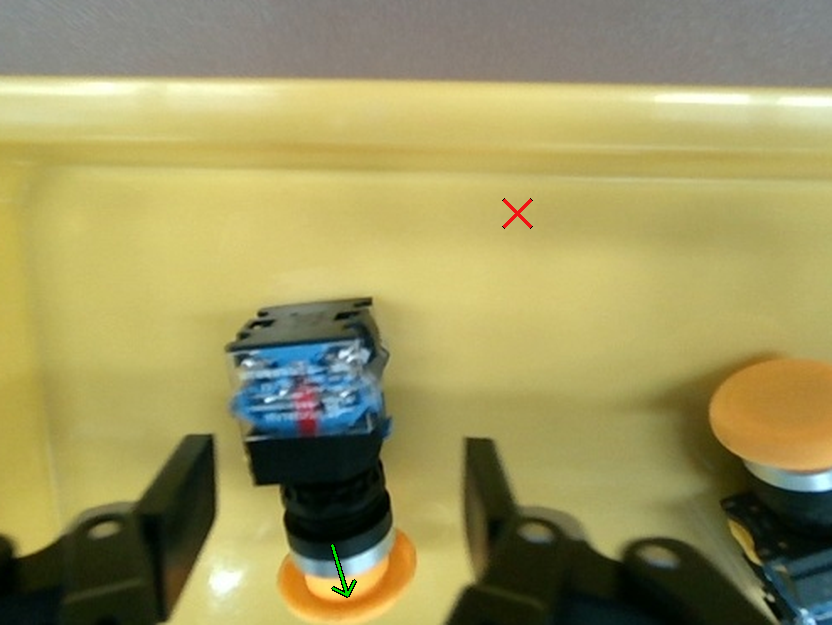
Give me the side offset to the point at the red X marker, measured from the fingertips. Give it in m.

0.046 to the right

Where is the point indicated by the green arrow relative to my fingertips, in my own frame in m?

0.001 to the right, 0.035 down, 0.001 forward

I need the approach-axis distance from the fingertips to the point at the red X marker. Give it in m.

0.019

